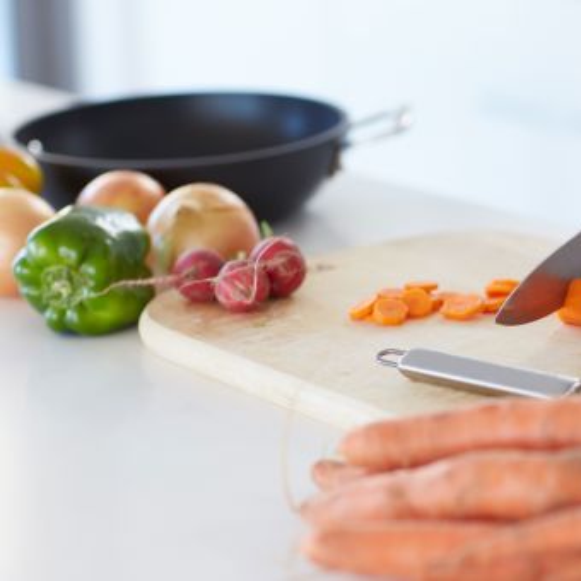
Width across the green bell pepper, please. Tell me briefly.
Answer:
It's about 0.09 m across.
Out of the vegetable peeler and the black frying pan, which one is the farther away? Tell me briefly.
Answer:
Looks like the black frying pan.
